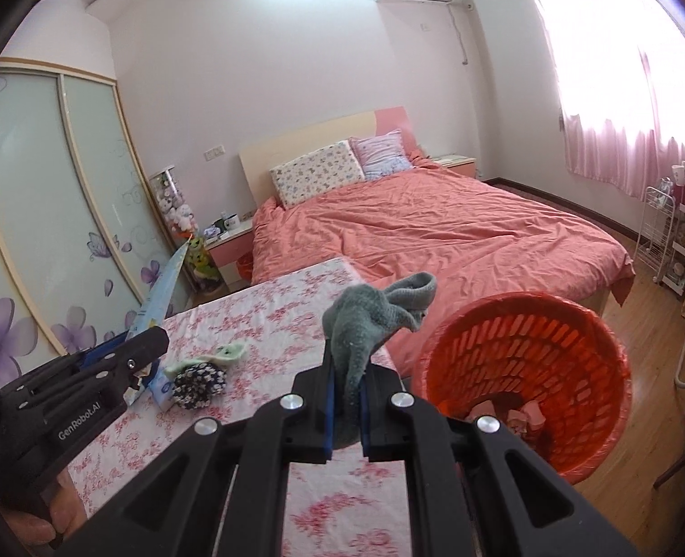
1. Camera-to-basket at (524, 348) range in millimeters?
368 millimetres
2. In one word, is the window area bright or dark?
Bright
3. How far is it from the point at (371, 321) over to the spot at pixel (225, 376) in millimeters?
317 millimetres
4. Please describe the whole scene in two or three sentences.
A black gripper holds a soft grey-green cloth item in front of a surface covered with a white and pinkish-red patterned cloth, with a red plastic basket to the right. Behind them is a bed with coral-coloured bedding and two pillows. A wardrobe with sliding doors decorated with purple flowers stands on the left, and a bright window with pink curtains is on the right.
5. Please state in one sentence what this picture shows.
The picture shows a black gripper holding a grey-green piece of fabric in a bedroom, with a patterned cloth surface and a basket nearby.
